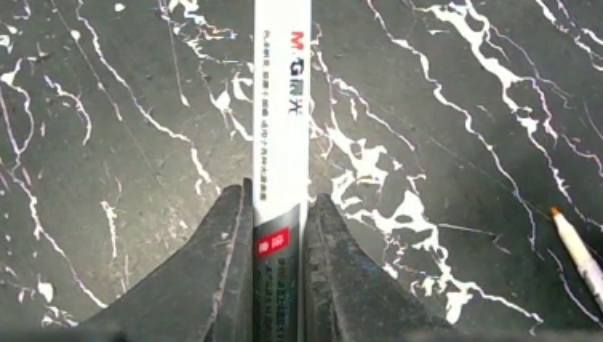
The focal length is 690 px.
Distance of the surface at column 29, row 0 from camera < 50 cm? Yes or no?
yes
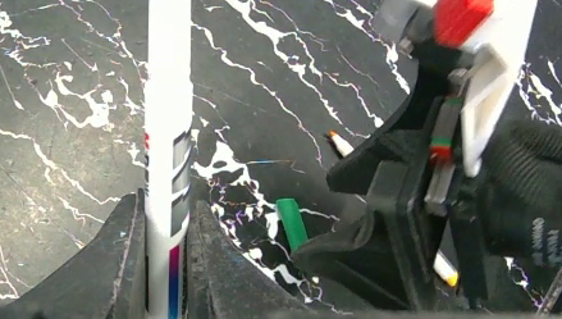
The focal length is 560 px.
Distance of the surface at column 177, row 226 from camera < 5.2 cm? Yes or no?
no
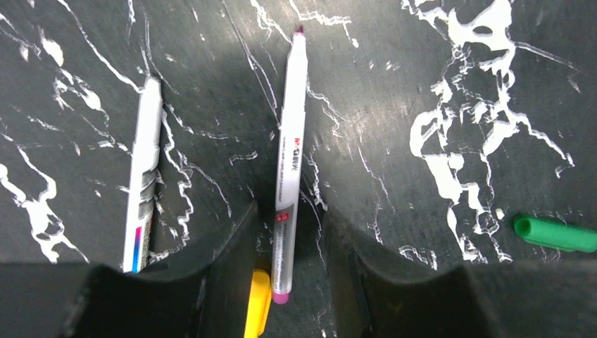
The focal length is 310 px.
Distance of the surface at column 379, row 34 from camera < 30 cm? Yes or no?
yes
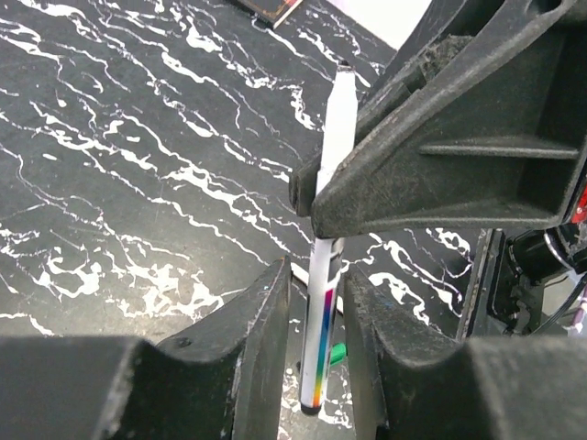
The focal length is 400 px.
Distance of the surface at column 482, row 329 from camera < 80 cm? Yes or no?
yes
